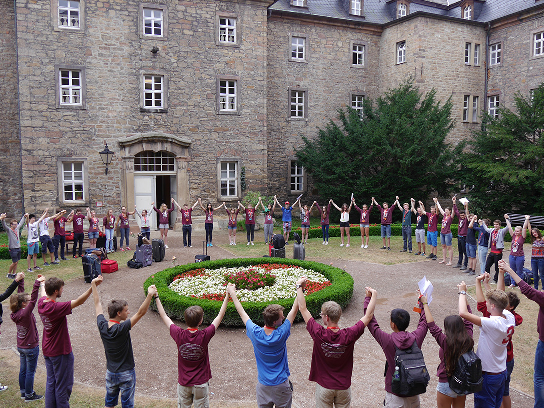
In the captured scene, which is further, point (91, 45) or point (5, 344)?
point (91, 45)

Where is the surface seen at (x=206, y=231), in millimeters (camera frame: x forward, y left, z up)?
(17040, 2564, -1074)

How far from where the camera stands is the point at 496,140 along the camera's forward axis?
21.0 metres

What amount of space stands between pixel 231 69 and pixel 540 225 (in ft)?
52.4

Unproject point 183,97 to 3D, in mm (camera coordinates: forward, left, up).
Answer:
(20586, 4166, 5034)

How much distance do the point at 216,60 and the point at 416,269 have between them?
539 inches

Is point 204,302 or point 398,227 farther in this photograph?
point 398,227

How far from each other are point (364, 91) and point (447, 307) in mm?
18996

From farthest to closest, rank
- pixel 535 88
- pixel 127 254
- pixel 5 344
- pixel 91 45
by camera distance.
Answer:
pixel 535 88 → pixel 91 45 → pixel 127 254 → pixel 5 344

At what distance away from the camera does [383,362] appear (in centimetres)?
701

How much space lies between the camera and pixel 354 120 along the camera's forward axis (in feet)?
76.9

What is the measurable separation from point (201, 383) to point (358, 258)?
1119 cm

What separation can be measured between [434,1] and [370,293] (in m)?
29.6

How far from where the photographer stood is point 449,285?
11.6m

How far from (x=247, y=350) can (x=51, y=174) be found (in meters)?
14.8

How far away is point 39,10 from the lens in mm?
18210

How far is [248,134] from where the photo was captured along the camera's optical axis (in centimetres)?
2185

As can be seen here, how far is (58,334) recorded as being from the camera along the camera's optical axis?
526 centimetres

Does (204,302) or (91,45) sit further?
(91,45)

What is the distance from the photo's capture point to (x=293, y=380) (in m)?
6.35

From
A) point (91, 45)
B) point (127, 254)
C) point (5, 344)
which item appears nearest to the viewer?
point (5, 344)

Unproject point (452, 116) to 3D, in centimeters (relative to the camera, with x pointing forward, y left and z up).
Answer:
(2544, -1047, 506)

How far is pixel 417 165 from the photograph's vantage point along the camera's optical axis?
2179cm
